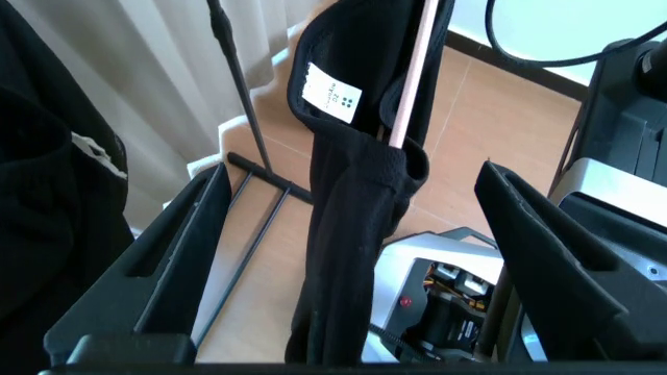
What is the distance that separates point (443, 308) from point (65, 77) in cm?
114.1

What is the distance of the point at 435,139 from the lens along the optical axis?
144.8cm

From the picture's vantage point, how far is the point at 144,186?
104.9cm

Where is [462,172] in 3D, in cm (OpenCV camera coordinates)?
(55.3, -6.5, 140.1)

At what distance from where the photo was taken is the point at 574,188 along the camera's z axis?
1.331ft

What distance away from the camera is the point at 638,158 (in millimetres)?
413

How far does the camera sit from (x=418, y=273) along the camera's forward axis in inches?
43.46

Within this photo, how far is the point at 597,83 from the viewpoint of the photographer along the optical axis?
0.46m

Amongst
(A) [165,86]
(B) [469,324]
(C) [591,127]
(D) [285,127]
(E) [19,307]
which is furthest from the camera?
(D) [285,127]

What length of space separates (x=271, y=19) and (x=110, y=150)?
0.93 m

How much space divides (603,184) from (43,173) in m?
0.61

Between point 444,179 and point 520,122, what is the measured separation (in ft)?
1.51

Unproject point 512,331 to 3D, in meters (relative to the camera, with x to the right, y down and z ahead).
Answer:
(0.201, 0.159, 0.367)

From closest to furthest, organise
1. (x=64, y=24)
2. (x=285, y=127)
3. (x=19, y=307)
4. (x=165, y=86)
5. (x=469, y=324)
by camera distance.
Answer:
(x=19, y=307), (x=64, y=24), (x=165, y=86), (x=469, y=324), (x=285, y=127)

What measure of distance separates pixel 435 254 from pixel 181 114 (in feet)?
2.90

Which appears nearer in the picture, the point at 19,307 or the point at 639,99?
the point at 19,307

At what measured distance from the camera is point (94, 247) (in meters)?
0.41

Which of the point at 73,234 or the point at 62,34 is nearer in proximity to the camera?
the point at 73,234

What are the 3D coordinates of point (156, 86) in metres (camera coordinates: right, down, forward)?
(-0.439, -0.257, 0.847)

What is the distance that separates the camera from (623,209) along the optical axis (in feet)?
1.29

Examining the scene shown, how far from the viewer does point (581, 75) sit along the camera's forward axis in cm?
140.6

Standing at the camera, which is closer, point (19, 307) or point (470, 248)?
point (19, 307)

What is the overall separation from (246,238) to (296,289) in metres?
0.27
